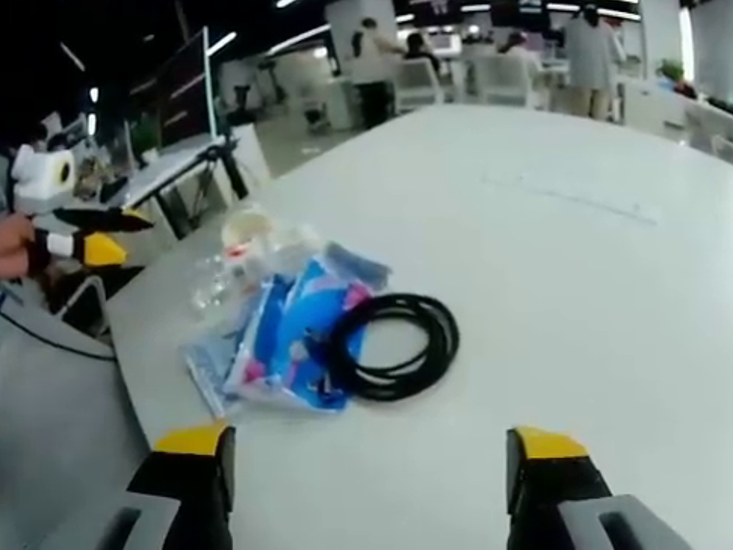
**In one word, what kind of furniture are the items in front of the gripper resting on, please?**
Table

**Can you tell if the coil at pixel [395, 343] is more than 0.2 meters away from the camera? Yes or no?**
yes

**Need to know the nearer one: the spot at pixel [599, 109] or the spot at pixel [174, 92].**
Going with the spot at pixel [174, 92].

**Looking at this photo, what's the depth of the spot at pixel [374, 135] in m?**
0.831 meters from the camera.

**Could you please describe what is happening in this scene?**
A gripper with yellow-tipped jaws is held over a pale table, where a black looped cord lies against a pile of blue packaging and clear plastic items. Behind the table is a busy indoor workspace with people, chairs and desks. Another yellow-and-black gripper can be seen at the left.

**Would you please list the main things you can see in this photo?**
I can see a black looped cord, blue packaging, clear plastic items, a pale table, chairs, people and yellow-and-black grippers.

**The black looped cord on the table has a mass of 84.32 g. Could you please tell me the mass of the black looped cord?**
84.32 g

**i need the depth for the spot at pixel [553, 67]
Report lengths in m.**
It's roughly 2.043 meters from the lens.

